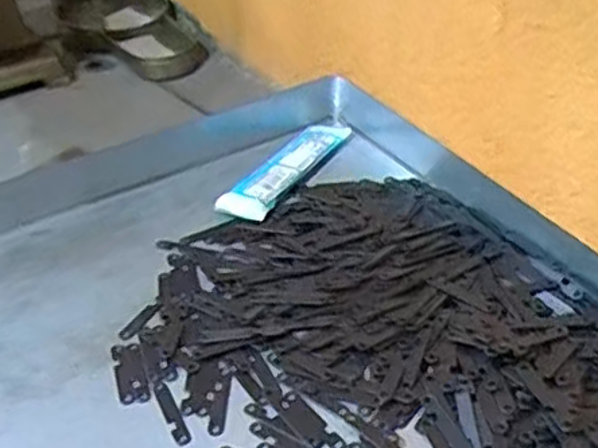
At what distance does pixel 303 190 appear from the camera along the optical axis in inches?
24.88

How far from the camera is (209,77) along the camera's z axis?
8.971 ft

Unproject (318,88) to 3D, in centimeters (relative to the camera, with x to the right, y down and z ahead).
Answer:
(1.7, -11.6, 70.5)

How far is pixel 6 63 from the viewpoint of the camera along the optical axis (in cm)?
243.0

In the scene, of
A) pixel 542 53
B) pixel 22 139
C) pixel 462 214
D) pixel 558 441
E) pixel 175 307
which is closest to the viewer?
pixel 558 441

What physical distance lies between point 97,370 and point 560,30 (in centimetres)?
112.4

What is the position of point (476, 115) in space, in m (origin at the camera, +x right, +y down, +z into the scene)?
(0.369, -0.227, 1.702)

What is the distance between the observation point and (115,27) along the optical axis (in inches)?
110.21

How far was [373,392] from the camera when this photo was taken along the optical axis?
17.78 inches

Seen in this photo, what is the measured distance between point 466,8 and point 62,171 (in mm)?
1200

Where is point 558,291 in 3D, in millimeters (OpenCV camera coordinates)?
(164, 42, 509)

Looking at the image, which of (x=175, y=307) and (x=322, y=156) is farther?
(x=322, y=156)

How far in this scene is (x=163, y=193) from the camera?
0.644 meters

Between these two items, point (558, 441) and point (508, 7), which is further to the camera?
point (508, 7)

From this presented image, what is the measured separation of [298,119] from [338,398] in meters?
0.312

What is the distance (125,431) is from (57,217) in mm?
229

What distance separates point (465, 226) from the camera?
1.880ft

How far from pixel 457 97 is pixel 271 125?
1.134 m

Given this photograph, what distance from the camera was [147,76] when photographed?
268.5 centimetres

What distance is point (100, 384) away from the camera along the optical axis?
1.581 feet

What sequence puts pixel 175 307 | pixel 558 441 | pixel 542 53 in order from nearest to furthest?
pixel 558 441
pixel 175 307
pixel 542 53

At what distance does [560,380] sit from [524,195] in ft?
3.837

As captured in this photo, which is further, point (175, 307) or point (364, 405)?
point (175, 307)
